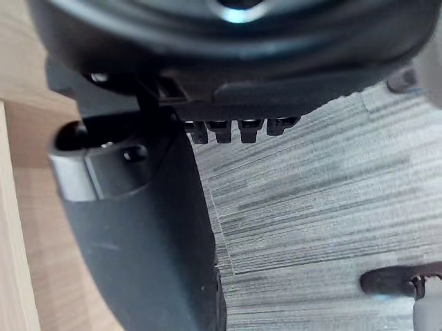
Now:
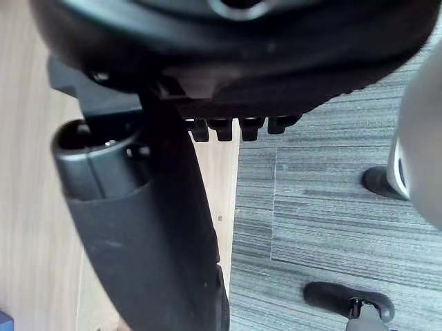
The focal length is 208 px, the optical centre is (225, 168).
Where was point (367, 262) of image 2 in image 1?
[303, 250]
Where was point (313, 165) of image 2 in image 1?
[237, 183]
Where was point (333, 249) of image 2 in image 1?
[276, 248]
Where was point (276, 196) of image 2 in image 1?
[220, 219]
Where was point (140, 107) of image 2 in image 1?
on the gripper
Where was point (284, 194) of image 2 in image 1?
[225, 214]
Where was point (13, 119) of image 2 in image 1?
out of view
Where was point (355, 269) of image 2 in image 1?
[297, 259]
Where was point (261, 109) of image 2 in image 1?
on the gripper
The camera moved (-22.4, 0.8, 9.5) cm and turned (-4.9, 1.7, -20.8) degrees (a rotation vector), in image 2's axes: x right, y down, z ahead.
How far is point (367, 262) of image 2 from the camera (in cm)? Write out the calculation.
Same point in image 1: (303, 250)
Lens distortion: small
With the camera's turn undone = (303, 250) rotated by (4.9, -1.7, 20.8) degrees = (264, 250)
Shift in x = 264 - 367 = -103 px
Pixels from centre = 264 - 225 = 39 px
Depth = (focal length * move right - pixels from centre * move ahead) / shift = (208 * (-22.4) - 39 * 9.5) / (-103) = (-4659.2 - 370.5) / (-103) = -5029.7 / (-103) = 48.8 cm
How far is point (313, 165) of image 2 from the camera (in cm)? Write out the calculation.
Same point in image 1: (237, 183)
Lens distortion: small
With the camera's turn undone = (237, 183) rotated by (4.9, -1.7, 20.8) degrees = (228, 168)
Shift in x = 228 - 313 = -85 px
Pixels from centre = 228 - 225 = 3 px
Depth = (focal length * move right - pixels from centre * move ahead) / shift = (208 * (-22.4) - 3 * 9.5) / (-85) = (-4659.2 - 28.5) / (-85) = -4687.7 / (-85) = 55.1 cm
